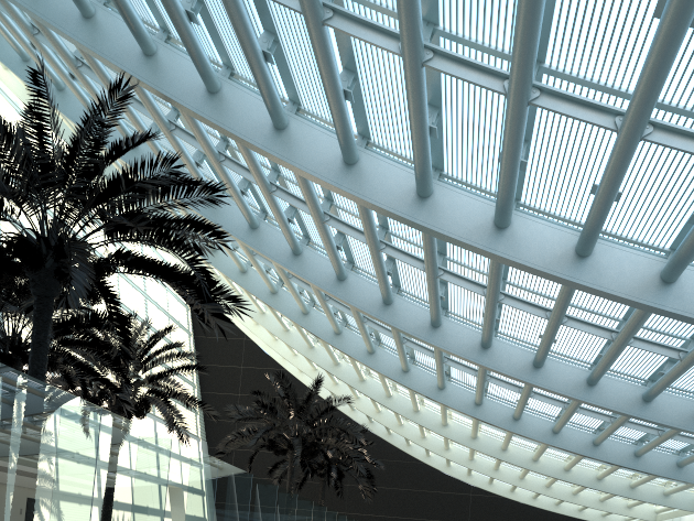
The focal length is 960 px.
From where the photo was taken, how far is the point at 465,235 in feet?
37.2

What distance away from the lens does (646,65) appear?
7308 mm

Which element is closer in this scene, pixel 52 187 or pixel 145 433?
pixel 52 187

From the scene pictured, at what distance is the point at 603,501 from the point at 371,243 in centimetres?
2255

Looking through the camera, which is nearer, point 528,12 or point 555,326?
point 528,12

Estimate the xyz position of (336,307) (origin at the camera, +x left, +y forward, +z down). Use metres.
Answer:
(0.22, 20.88, 1.00)

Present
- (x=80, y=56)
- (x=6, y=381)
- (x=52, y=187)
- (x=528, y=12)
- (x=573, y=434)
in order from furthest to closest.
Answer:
(x=573, y=434)
(x=80, y=56)
(x=52, y=187)
(x=6, y=381)
(x=528, y=12)

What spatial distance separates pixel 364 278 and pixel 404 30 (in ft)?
31.8

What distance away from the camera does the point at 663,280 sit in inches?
429

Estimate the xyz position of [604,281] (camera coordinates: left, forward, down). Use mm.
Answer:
(-2833, 10982, 251)

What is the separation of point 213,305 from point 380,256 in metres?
3.78

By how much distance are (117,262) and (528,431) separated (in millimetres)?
13085

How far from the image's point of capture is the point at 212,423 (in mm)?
42546

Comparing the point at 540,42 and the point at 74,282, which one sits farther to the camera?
the point at 74,282

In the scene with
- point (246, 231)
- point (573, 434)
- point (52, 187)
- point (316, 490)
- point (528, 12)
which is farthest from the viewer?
point (316, 490)

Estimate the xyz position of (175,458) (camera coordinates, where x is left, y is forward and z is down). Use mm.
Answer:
(2566, 14094, 2905)

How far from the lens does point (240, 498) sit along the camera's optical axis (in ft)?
60.0

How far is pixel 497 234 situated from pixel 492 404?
12165 millimetres

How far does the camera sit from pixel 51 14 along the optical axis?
12.8 meters

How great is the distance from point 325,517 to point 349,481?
11.3 meters

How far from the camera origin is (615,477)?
27744 millimetres

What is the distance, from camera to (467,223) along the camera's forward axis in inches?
447

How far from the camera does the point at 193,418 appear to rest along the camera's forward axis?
134 ft
